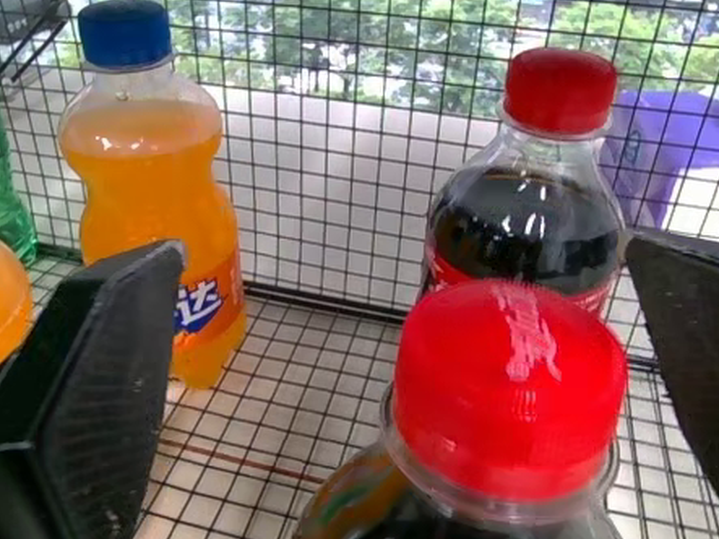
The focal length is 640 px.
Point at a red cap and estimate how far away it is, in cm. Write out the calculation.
Location: (510, 385)
Edge pixels: (398, 364), (617, 417)
Size in pixels = √((617 - 398)² + (417 - 364)²) = 225 px
True size ≈ 2.7 cm
Distance = focal length × true size / size in pixels = 640 × 2.7 / 225 = 7.7 cm
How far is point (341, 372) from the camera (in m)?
0.297
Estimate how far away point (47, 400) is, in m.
0.062
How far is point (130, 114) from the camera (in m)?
0.226
